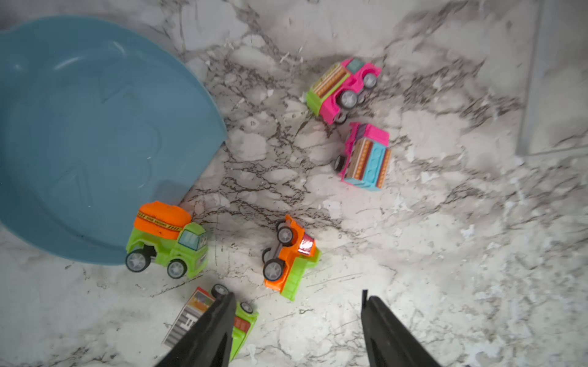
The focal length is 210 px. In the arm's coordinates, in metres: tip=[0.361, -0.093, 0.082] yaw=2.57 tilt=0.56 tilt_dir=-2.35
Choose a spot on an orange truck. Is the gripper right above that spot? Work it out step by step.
Orange truck: at (289, 257)
Where the gripper would land: (288, 272)
Gap right in the image ≈ 0.001 m
Gap up in the image ≈ 0.009 m
Image right, in the arm's axes = (cos(yaw), sin(yaw)) = (cos(2.57), sin(2.57)) = (-0.841, 0.541)
Image up, in the arm's axes = (-sin(yaw), cos(yaw)) = (-0.541, -0.841)
Move = gap right × image right + gap up × image up = 0.001 × (-0.841, 0.541) + 0.009 × (-0.541, -0.841) = (-0.006, -0.007) m
New position = tip + move = (0.361, -0.093) + (-0.006, -0.007) = (0.355, -0.100) m
Length of the move = √((-0.006)² + (-0.007)²) = 0.009 m
Lined up (within 0.02 m)? 0.009 < 0.02, so yes
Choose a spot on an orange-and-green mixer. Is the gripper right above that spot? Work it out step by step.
Orange-and-green mixer: at (166, 240)
Where the gripper would land: (288, 272)
Gap right in the image ≈ -0.079 m
Gap up in the image ≈ 0.021 m
Image right, in the arm's axes = (cos(yaw), sin(yaw)) = (cos(2.57), sin(2.57)) = (-0.841, 0.541)
Image up, in the arm's axes = (-sin(yaw), cos(yaw)) = (-0.541, -0.841)
Move = gap right × image right + gap up × image up = -0.079 × (-0.841, 0.541) + 0.021 × (-0.541, -0.841) = (0.055, -0.060) m
New position = tip + move = (0.361, -0.093) + (0.055, -0.060) = (0.416, -0.153) m
Length of the move = √(0.055² + (-0.060)²) = 0.081 m
Lined up (within 0.02 m)? 0.081 ≥ 0.02, so no
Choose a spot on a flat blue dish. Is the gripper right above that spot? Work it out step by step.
Flat blue dish: at (79, 136)
Where the gripper would land: (288, 272)
Gap right in the image ≈ -0.146 m
Gap up in the image ≈ 0.088 m
Image right, in the arm's axes = (cos(yaw), sin(yaw)) = (cos(2.57), sin(2.57)) = (-0.841, 0.541)
Image up, in the arm's axes = (-sin(yaw), cos(yaw)) = (-0.541, -0.841)
Move = gap right × image right + gap up × image up = -0.146 × (-0.841, 0.541) + 0.088 × (-0.541, -0.841) = (0.075, -0.153) m
New position = tip + move = (0.361, -0.093) + (0.075, -0.153) = (0.436, -0.246) m
Length of the move = √(0.075² + (-0.153)²) = 0.170 m
Lined up (within 0.02 m)? 0.170 ≥ 0.02, so no
